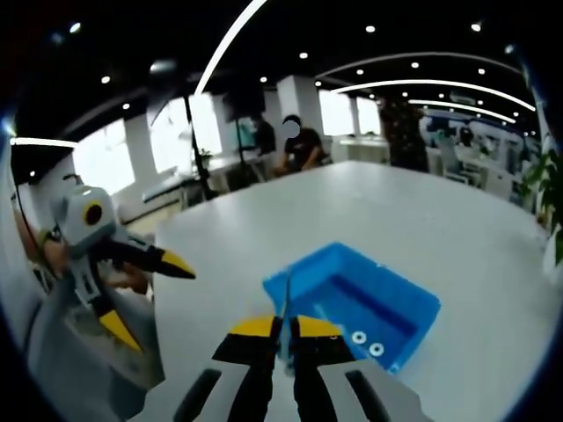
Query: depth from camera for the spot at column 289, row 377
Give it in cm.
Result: 14.2 cm
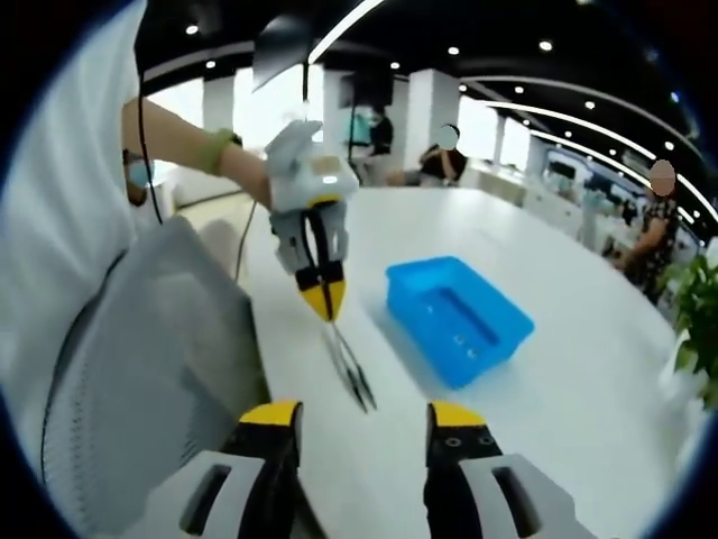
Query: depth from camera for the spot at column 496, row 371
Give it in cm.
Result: 23.7 cm
